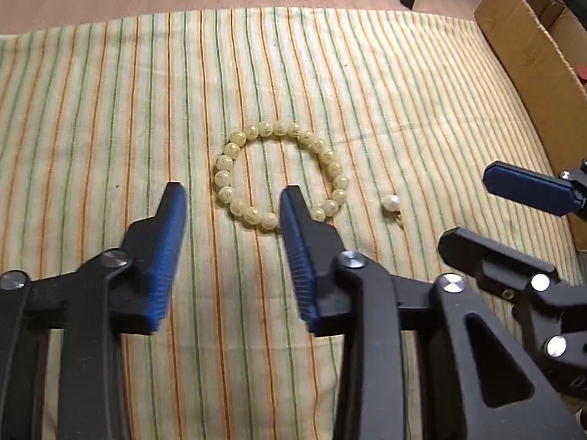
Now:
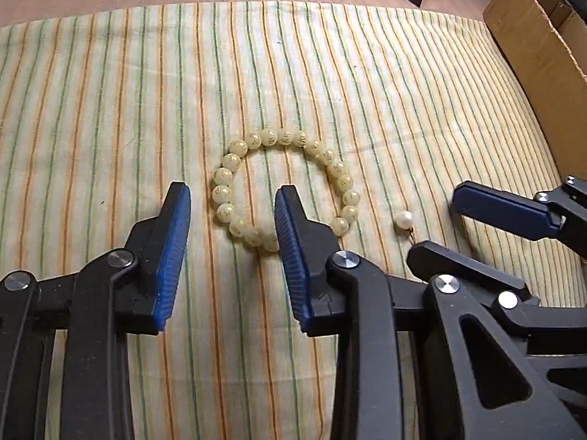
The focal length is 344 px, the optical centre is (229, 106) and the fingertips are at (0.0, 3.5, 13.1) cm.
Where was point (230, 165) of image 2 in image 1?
[231, 152]
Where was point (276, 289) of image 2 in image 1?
[272, 263]
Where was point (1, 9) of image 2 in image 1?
[20, 17]
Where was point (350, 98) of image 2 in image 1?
[341, 94]
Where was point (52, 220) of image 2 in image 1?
[72, 203]
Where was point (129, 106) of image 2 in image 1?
[140, 102]
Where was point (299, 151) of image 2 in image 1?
[293, 141]
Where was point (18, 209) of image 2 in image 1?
[41, 193]
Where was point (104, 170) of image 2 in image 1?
[119, 158]
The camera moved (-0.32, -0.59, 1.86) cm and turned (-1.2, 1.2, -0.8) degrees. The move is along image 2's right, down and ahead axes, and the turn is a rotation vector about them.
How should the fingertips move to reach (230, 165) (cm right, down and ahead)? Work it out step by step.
Match in image 1: (231, 152)
Lens distortion: small
Without the rotation = (231, 152) rotated by (1.2, -1.2, 0.8) degrees = (223, 145)
Shift in y = 145 - 165 = -20 px
Pixels from centre = 145 - 106 = 39 px
Depth = (focal length * move down - pixels from centre * move ahead) / shift = (344 * (-0.59) - 39 * 1.86) / (-20) = (-202.96 - 72.54) / (-20) = -275.5 / (-20) = 13.8 cm
Right of the camera = (x - centre x) * depth / focal length = (230 - 229) * 13.8 / 344 = 0.0 cm
Down from the camera = (y - centre y) * depth / focal length = (165 - 106) * 13.8 / 344 = 2.4 cm
From the fingertips = (right, down, depth) - fingertips = (0.0, 2.4, 13.8) - (0.0, 3.5, 13.1) = (0.0, -1.1, 0.7) cm
Between the fingers? maybe
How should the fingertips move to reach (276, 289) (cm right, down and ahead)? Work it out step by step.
Match in image 1: (272, 263)
Lens distortion: too large to triangulate
Depth by eye: about 11.5 cm
Right of the camera: about 1.8 cm
Down from the camera: about 6.9 cm
From the fingertips = (right, down, depth) - fingertips = (1.8, 6.9, 11.5) - (0.0, 3.5, 13.1) = (1.8, 3.4, -1.6) cm
Between the fingers? no
